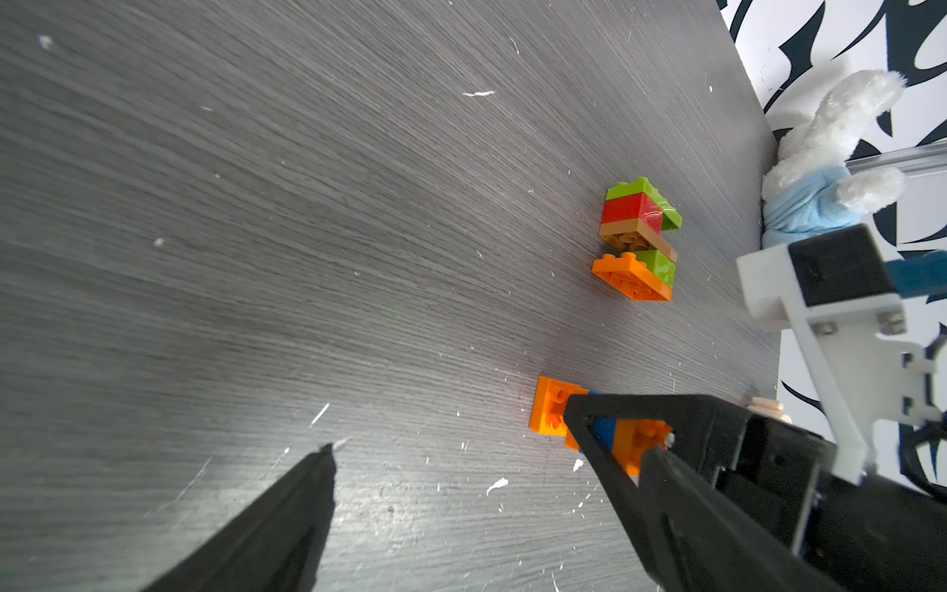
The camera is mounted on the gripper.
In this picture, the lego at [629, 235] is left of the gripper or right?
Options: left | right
right
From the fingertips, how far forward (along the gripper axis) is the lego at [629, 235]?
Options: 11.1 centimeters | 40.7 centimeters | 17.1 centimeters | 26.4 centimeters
17.1 centimeters
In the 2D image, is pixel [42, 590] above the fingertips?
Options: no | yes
no
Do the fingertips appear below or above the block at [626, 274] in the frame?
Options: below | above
below
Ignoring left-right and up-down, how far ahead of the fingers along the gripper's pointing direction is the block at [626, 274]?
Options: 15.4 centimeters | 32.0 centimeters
15.4 centimeters
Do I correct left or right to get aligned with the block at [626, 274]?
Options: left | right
right
